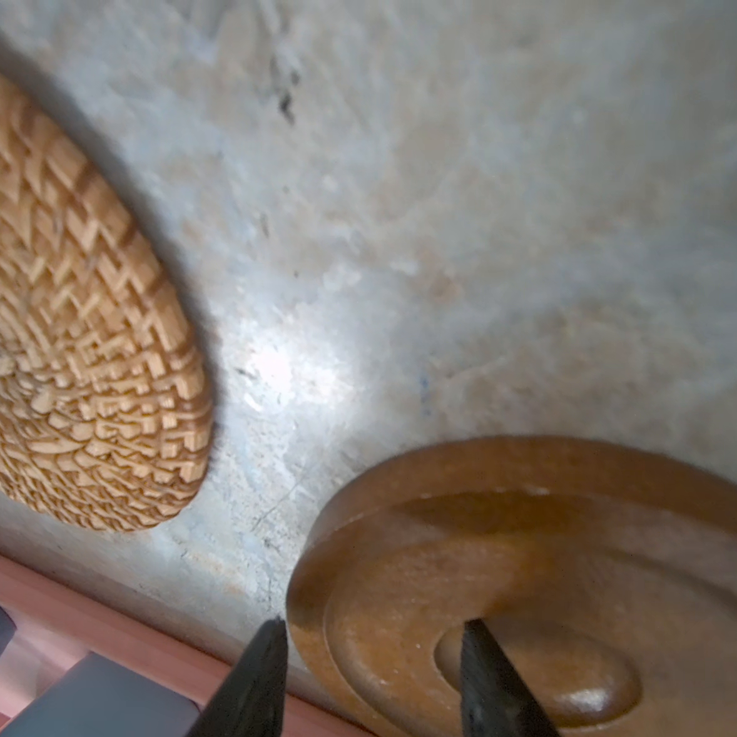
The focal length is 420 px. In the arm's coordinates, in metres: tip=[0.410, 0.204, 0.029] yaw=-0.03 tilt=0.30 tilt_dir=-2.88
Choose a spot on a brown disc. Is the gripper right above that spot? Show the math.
Brown disc: at (682, 627)
Where the gripper would land: (362, 631)
Error right in the picture ≈ 0.057 m
Error up in the picture ≈ 0.024 m
Picture right, in the arm's axes = (cos(yaw), sin(yaw)) = (cos(-0.03), sin(-0.03)) = (1.000, -0.030)
Picture up, in the arm's axes = (-sin(yaw), cos(yaw)) = (0.030, 1.000)
Move = error right * picture right + error up * picture up = 0.057 * (1.000, -0.030) + 0.024 * (0.030, 1.000) = (0.058, 0.022) m
New position = tip + move = (0.410, 0.204) + (0.058, 0.022) = (0.468, 0.226) m
Length of the move = sqrt(0.058^2 + 0.022^2) = 0.062 m
Lined up (within 0.02 m)? 0.062 >= 0.02, so no
